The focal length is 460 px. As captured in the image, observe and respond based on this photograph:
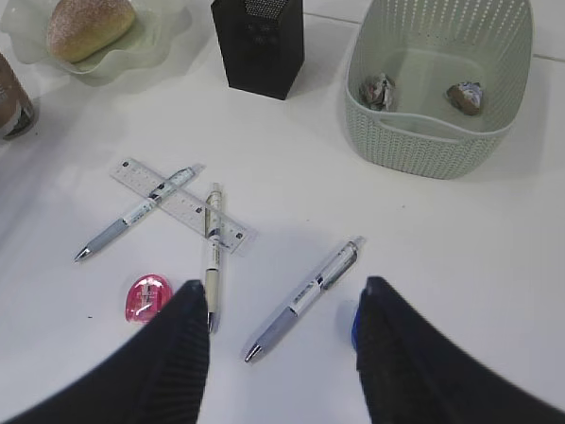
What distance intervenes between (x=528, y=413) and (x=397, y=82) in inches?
19.68

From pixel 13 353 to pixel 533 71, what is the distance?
597 mm

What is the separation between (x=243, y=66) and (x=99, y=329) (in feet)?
0.989

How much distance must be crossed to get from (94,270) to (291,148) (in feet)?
0.748

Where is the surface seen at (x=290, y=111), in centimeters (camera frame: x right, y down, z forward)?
(0.9, -11.4, 51.8)

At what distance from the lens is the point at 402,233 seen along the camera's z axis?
436 mm

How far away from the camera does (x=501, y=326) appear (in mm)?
389

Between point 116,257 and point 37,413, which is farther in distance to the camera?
point 116,257

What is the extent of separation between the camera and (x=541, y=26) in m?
0.557

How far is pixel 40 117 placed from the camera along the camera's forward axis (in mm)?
538

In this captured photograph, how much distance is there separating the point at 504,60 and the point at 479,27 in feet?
0.158

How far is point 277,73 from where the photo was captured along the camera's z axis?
0.494 m

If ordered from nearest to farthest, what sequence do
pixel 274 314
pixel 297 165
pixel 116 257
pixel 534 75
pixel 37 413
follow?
pixel 37 413, pixel 274 314, pixel 116 257, pixel 297 165, pixel 534 75

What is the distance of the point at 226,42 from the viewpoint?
48.3 centimetres

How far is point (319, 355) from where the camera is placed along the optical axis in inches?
15.24

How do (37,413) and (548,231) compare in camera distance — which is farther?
(548,231)

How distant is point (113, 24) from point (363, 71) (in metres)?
0.309

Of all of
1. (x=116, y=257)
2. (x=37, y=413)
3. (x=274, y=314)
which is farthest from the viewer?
(x=116, y=257)

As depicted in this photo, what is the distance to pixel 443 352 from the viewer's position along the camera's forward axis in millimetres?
84

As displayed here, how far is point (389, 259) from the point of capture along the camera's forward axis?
42.3 cm

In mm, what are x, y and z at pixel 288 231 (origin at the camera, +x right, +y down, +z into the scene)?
(6, 19, 445)

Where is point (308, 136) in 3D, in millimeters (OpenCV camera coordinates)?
(28, -82, 499)

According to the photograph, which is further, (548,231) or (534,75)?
(534,75)
